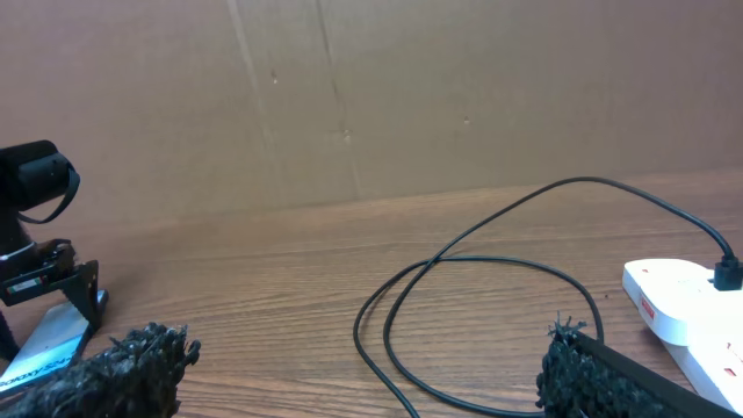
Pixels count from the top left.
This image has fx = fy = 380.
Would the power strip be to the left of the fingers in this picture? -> Nope
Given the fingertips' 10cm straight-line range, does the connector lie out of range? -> Yep
